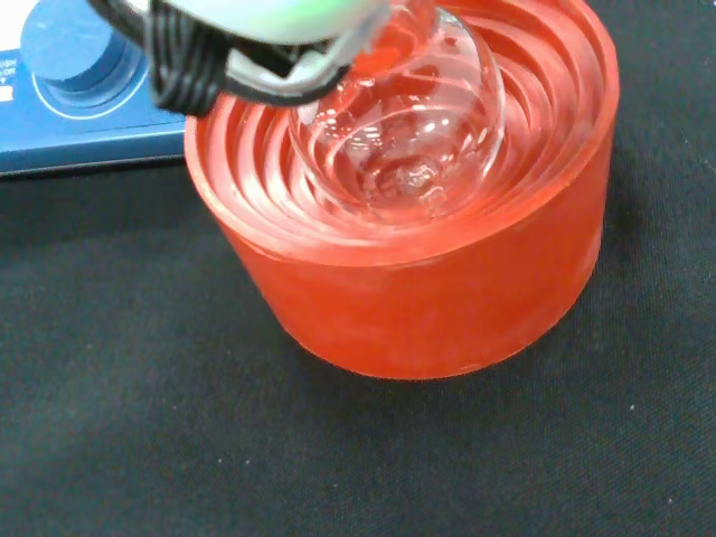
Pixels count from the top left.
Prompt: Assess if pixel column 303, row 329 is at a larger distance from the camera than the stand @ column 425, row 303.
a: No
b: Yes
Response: b

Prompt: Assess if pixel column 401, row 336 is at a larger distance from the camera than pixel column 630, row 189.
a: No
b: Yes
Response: a

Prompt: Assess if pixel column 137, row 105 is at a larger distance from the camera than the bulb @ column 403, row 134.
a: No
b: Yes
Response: b

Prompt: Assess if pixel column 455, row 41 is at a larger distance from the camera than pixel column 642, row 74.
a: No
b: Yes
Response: a

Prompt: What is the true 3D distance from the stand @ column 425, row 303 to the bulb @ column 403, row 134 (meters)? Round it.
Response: 0.04 metres

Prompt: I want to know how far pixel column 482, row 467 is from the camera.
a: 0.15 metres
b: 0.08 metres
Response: a

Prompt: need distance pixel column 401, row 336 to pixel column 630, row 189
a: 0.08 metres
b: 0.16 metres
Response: a

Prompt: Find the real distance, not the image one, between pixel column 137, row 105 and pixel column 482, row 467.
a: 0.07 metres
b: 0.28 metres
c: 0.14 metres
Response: c

